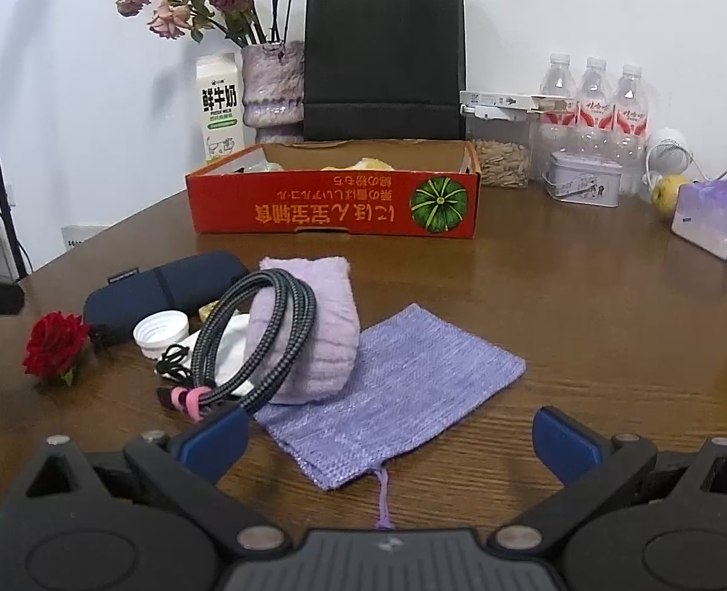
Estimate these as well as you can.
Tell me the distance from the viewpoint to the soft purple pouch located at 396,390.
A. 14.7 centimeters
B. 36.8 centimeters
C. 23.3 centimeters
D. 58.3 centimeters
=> C
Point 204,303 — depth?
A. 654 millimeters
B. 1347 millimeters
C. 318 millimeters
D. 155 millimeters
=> C
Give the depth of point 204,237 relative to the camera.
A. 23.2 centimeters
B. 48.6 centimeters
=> B
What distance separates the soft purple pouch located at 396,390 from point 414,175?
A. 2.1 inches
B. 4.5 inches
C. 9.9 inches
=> C
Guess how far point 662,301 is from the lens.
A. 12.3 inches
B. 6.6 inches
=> A
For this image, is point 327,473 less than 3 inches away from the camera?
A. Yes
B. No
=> B
